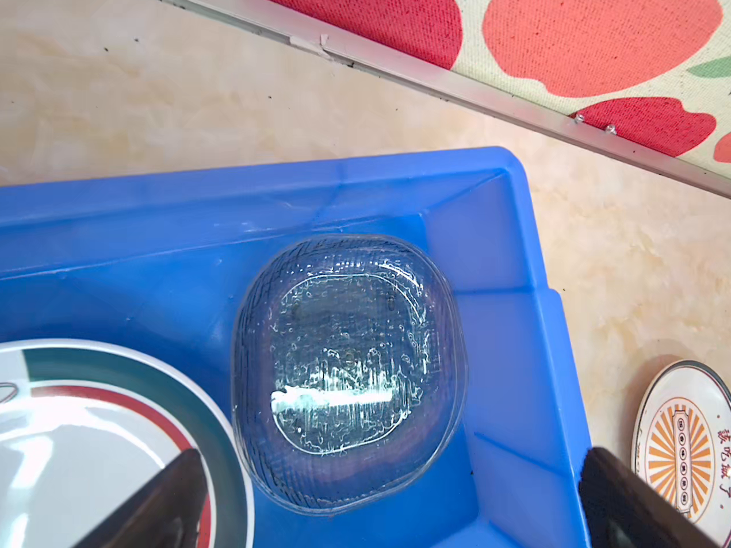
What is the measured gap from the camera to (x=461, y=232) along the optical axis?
24.5 centimetres

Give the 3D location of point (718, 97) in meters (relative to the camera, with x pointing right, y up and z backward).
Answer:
(0.346, 0.161, -0.340)

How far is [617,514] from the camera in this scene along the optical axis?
80mm

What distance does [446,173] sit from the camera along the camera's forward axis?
0.190 metres

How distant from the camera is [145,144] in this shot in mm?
231

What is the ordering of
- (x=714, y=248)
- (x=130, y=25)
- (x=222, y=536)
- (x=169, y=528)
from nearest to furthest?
1. (x=169, y=528)
2. (x=222, y=536)
3. (x=130, y=25)
4. (x=714, y=248)

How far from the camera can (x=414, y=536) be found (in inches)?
10.64

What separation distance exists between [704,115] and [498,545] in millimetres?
434

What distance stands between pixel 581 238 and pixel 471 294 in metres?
0.178

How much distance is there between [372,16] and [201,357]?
0.259m

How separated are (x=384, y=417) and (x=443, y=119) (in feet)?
0.710

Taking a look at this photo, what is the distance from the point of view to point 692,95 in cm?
34.1

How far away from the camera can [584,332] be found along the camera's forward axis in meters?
0.346

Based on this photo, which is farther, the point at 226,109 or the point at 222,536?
the point at 226,109

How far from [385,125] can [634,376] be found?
1.077ft

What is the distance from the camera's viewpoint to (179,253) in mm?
229

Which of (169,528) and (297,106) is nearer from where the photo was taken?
(169,528)

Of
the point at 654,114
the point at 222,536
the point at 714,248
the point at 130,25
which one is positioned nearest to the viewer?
the point at 222,536

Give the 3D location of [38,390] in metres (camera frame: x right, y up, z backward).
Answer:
(-0.144, -0.047, -0.187)

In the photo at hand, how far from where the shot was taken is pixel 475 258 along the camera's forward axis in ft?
0.778

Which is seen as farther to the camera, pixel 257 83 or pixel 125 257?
pixel 257 83

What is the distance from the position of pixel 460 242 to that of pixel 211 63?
0.193 metres

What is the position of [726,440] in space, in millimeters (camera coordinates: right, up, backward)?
(383, -165, -392)
